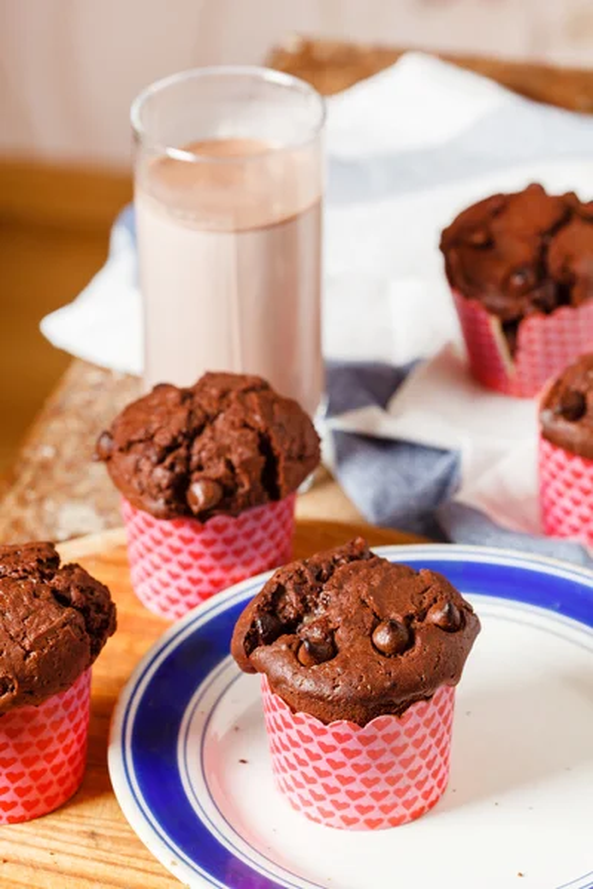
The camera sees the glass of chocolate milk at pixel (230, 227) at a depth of 77 cm.
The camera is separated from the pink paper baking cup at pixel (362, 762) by 63 cm.
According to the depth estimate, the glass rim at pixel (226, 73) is 83 cm from the camera.
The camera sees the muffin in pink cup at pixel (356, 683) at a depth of 61 cm.
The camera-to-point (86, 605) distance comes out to 64 cm.
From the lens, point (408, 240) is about 96 cm away.
